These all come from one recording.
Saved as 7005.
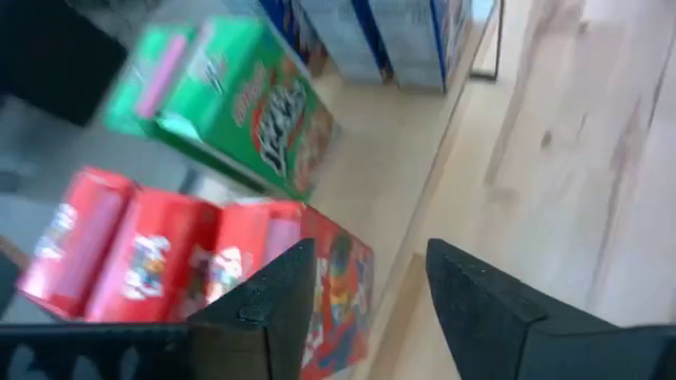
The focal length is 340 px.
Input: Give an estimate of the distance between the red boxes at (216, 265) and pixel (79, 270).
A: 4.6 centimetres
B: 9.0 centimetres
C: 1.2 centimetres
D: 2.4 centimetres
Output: B
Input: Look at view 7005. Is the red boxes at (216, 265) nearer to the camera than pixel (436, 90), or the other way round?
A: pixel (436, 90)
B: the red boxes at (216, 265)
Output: B
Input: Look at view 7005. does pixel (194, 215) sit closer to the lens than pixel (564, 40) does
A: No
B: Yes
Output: B
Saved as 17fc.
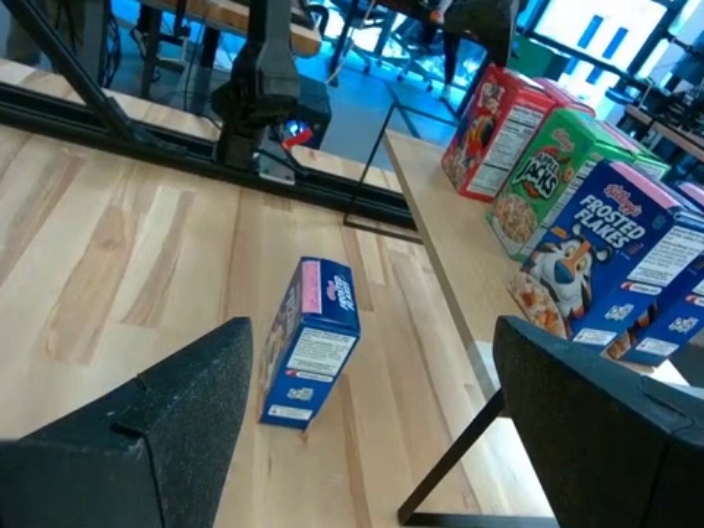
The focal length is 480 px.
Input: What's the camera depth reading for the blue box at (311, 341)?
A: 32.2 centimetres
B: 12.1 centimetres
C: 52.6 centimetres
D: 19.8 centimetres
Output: A
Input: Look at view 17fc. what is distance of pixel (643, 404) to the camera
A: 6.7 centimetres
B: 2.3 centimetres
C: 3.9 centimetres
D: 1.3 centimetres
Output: A
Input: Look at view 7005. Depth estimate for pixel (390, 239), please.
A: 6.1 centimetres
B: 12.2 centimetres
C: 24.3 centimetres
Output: C
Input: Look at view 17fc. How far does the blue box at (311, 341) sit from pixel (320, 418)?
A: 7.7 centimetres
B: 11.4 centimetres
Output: B
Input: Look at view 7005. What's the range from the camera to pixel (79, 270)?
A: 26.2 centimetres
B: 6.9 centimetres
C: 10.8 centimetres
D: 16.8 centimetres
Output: D
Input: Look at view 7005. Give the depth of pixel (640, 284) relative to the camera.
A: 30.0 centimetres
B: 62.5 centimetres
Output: A
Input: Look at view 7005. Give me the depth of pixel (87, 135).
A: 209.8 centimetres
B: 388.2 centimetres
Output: A
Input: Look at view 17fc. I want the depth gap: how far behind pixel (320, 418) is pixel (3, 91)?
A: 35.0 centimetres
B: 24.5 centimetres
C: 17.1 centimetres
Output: C
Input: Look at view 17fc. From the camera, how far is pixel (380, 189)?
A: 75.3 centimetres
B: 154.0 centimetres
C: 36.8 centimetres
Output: A
